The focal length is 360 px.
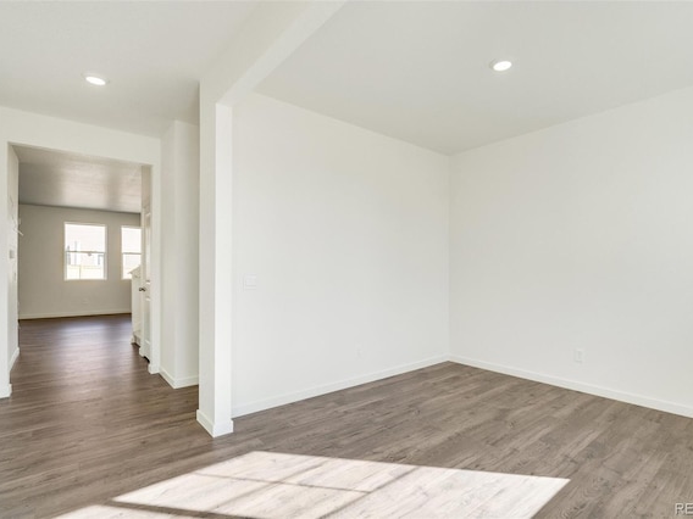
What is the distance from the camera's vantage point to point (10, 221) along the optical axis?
4.04 metres

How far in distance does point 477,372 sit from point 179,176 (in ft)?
13.4

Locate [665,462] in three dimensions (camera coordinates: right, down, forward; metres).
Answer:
(2.10, 1.33, 2.28)

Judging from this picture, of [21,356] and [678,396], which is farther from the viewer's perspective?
[21,356]

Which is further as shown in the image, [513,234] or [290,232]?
[513,234]

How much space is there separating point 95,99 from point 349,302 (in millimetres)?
3002

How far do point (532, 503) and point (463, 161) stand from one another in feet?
12.9

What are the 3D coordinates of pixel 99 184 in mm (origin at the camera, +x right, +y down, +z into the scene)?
(-4374, -1334, 6675)

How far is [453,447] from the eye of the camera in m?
2.54

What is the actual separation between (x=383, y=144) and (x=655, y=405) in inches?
146

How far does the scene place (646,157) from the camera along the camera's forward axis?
321cm

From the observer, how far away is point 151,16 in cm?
224

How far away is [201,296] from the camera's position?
2936 mm

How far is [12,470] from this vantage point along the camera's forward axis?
7.61 feet

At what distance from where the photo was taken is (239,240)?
10.5 feet

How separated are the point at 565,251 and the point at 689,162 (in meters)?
1.25

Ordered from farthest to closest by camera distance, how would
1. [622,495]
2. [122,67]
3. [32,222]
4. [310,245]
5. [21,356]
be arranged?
[32,222] → [21,356] → [310,245] → [122,67] → [622,495]

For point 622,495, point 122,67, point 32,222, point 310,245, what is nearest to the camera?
point 622,495

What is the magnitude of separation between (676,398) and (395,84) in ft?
12.0

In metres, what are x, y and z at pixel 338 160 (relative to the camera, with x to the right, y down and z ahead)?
(-0.08, -1.05, 3.83)

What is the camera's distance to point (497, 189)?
438 centimetres

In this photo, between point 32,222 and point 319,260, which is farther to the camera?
point 32,222

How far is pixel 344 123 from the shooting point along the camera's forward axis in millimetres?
3874
